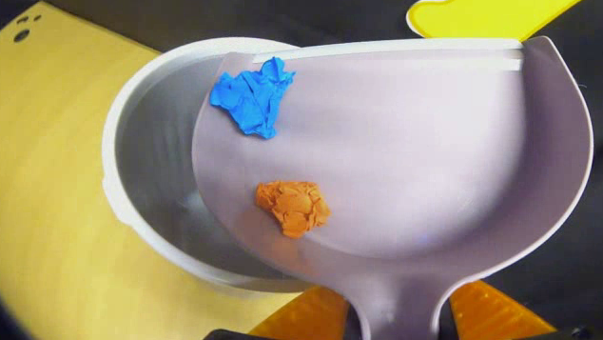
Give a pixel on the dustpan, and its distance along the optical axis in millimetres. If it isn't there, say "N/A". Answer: x=397, y=168, 153mm
